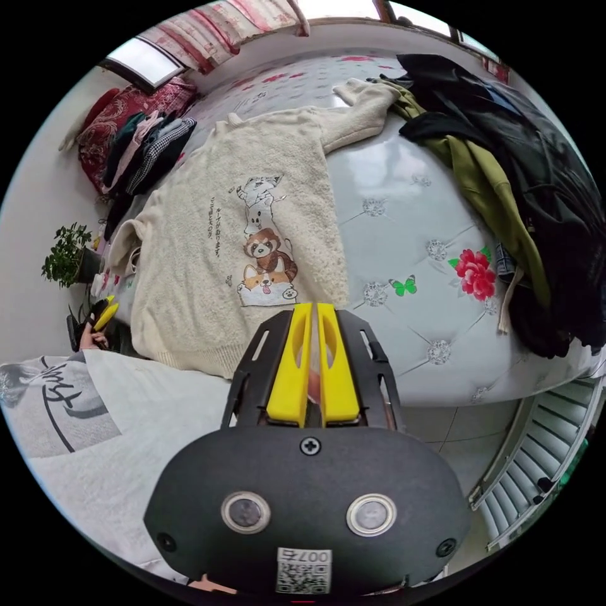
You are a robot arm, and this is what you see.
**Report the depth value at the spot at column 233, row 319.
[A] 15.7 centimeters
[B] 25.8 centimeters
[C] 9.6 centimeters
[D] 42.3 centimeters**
[B]

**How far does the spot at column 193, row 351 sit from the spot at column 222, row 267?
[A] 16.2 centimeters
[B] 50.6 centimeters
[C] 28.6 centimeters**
[A]

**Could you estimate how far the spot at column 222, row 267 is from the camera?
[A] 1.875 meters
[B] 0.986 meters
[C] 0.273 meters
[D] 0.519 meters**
[C]

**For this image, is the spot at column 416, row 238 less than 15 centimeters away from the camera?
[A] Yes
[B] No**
[B]

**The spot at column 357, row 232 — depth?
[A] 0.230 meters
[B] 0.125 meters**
[A]

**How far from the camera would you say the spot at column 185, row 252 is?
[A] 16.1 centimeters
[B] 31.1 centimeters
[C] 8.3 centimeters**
[B]

